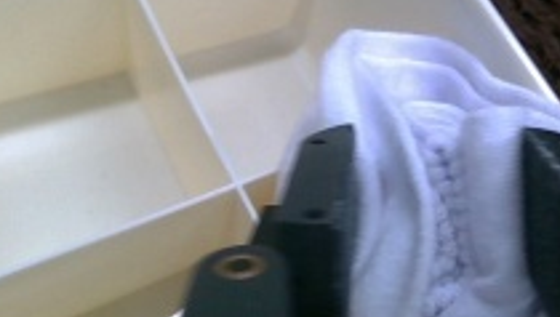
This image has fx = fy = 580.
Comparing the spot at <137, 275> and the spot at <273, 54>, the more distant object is the spot at <273, 54>.
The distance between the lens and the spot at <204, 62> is nineteen centimetres.
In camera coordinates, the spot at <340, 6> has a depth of seventeen centimetres.
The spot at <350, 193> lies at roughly nine centimetres from the camera.
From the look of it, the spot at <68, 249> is eleven centimetres from the camera.
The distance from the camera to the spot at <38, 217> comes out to sixteen centimetres.
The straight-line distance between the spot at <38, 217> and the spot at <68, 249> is five centimetres.
